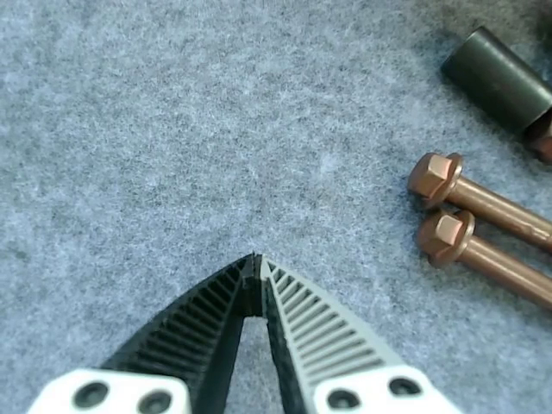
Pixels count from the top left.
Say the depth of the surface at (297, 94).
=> 14.0 centimetres
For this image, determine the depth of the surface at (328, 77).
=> 14.0 centimetres
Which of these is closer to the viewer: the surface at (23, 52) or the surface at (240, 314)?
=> The surface at (240, 314)
